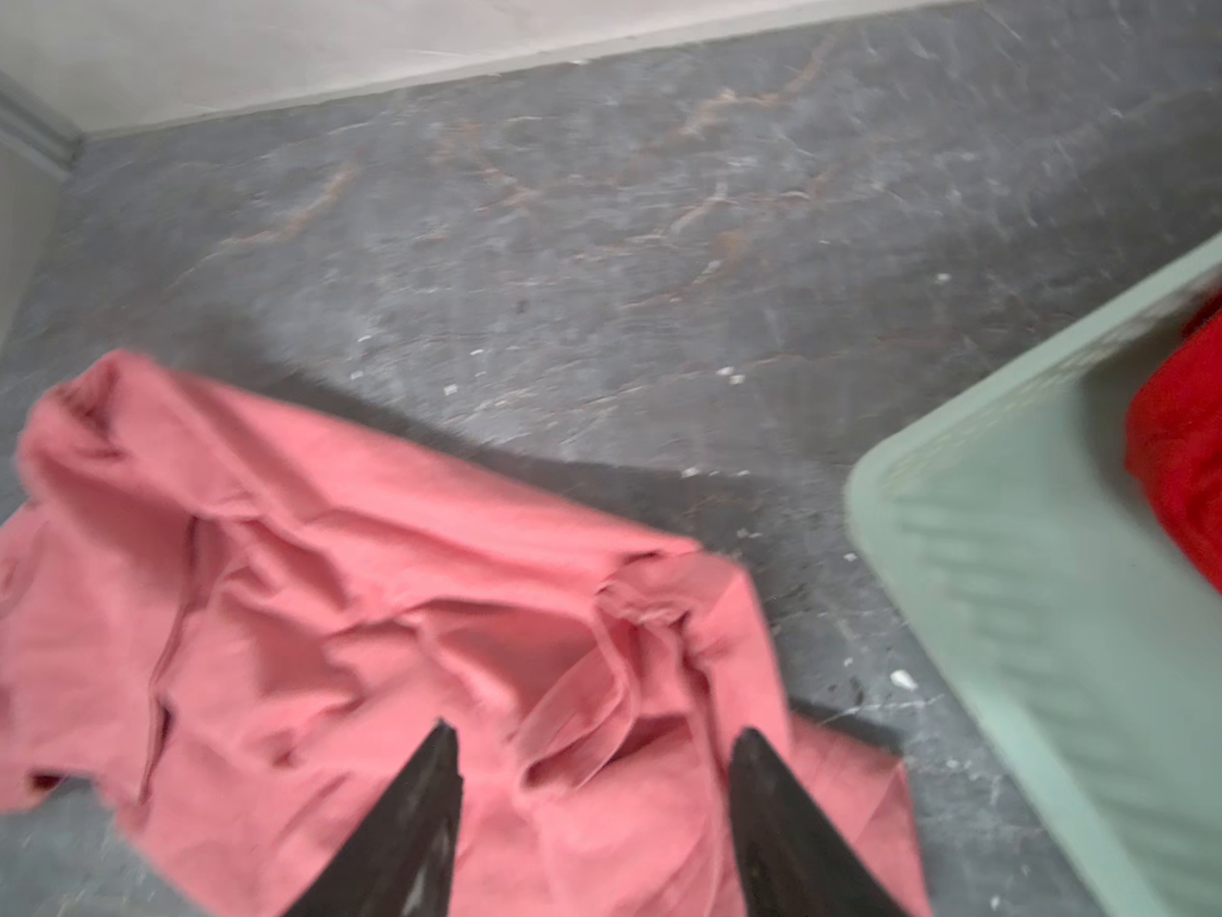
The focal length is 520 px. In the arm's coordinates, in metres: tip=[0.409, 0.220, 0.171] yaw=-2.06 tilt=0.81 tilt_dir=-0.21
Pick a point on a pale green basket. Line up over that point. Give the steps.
Pale green basket: at (1189, 763)
Going straight down, the gripper lands at: (677, 680)
Offset right in the picture ~ 0.179 m
Offset up in the picture ~ -0.027 m
Picture right, in the arm's axes = (cos(yaw), sin(yaw)) = (cos(-2.06), sin(-2.06)) = (-0.470, -0.883)
Picture up, in the arm's axes = (-sin(yaw), cos(yaw)) = (0.883, -0.470)
Move = offset right * picture right + offset up * picture up = 0.179 * (-0.470, -0.883) + (-0.027) * (0.883, -0.470) = (-0.108, -0.145) m
New position = tip + move = (0.409, 0.220) + (-0.108, -0.145) = (0.301, 0.075) m
Distance to move = sqrt((-0.108)**2 + (-0.145)**2) = 0.181 m
Lined up already (within 0.02 m)? 0.181 >= 0.02, so no
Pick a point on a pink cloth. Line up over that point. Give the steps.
Pink cloth: at (253, 589)
Going straight down, the gripper lands at: (677, 680)
Offset right in the picture ~ -0.241 m
Offset up in the picture ~ 0.039 m
Picture right, in the arm's axes = (cos(yaw), sin(yaw)) = (cos(-2.06), sin(-2.06)) = (-0.470, -0.883)
Picture up, in the arm's axes = (-sin(yaw), cos(yaw)) = (0.883, -0.470)
Move = offset right * picture right + offset up * picture up = -0.241 * (-0.470, -0.883) + 0.039 * (0.883, -0.470) = (0.148, 0.194) m
New position = tip + move = (0.409, 0.220) + (0.148, 0.194) = (0.557, 0.414) m
Distance to move = sqrt(0.148**2 + 0.194**2) = 0.244 m
Lined up already (within 0.02 m)? 0.244 >= 0.02, so no
